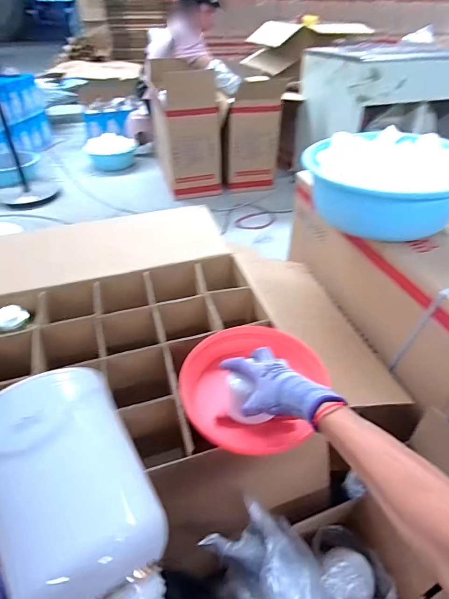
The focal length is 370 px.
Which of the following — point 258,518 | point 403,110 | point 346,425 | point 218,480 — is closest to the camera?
point 346,425

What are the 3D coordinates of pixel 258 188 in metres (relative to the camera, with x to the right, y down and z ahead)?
(0.222, -0.720, 2.366)

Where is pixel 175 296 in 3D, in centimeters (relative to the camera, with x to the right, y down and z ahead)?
(-11.9, -0.6, 88.3)

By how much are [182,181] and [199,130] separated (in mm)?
307

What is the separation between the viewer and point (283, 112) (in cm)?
218.0

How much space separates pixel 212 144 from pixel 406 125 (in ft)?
3.584

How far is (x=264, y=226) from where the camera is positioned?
201.5cm

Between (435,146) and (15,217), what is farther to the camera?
(15,217)

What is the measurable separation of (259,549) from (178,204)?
2.066 meters

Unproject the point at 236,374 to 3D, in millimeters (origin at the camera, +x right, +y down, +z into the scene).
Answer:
(19, 113, 553)

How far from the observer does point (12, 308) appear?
0.736 metres

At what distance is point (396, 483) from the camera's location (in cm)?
31.7

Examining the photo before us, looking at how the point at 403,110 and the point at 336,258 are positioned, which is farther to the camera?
the point at 403,110

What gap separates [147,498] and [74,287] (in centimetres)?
64.0

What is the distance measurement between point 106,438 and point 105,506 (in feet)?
0.184

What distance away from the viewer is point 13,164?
7.474 ft

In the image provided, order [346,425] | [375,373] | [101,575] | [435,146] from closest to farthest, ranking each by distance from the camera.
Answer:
[101,575] < [346,425] < [375,373] < [435,146]

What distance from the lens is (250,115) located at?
7.049 ft

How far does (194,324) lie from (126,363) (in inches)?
7.39

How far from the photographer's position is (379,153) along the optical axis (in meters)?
0.881

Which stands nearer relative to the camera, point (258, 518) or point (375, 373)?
point (258, 518)

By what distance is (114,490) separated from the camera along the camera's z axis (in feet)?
1.016

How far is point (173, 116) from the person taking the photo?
203.0 centimetres
